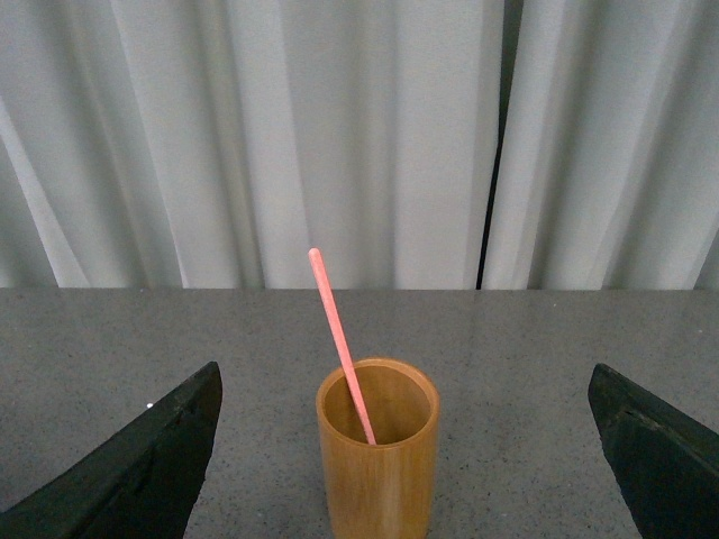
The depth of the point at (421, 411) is 31.5 cm.
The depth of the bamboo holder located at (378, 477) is 27.5 cm.
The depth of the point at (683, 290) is 64.6 cm.
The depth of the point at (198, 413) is 8.6 cm.
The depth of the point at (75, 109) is 55.4 cm.
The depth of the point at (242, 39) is 50.2 cm.
